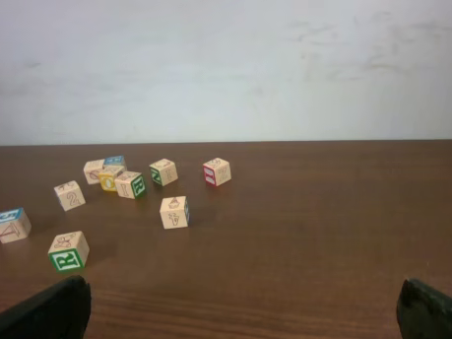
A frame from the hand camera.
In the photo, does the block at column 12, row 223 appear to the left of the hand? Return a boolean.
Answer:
True
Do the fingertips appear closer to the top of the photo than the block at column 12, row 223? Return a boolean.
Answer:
False
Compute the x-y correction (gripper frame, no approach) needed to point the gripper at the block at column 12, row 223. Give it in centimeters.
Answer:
29.5 to the left, then 15.1 down
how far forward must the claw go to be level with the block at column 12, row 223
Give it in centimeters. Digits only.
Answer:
26.8
